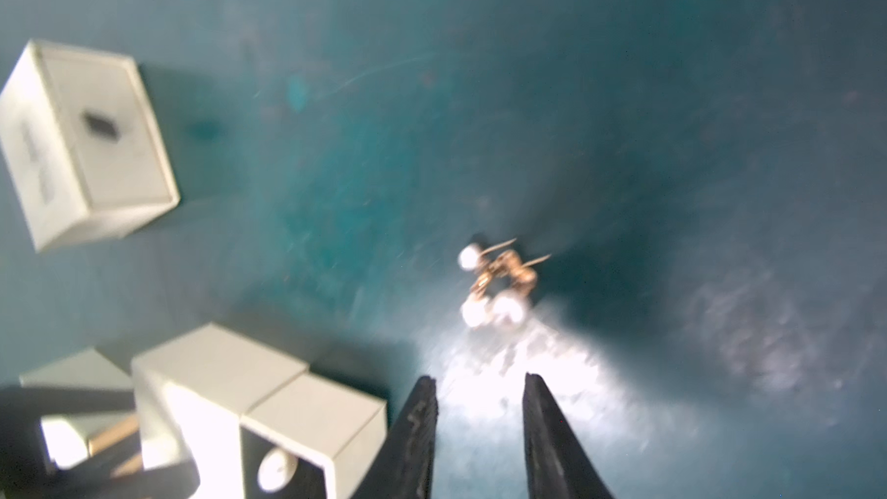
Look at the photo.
> Give the up/down error between the gripper's forward axis and the box at 75,123, measured in the wrist camera view. Use inches.
up by 2.0 in
> How far forward must the end effector still travel before its fingertips draw level with the box at 75,123, in inches?
3.8 in
> Estimate the left/right move needed to align the gripper with the box at 75,123. Use inches.
left by 7.5 in
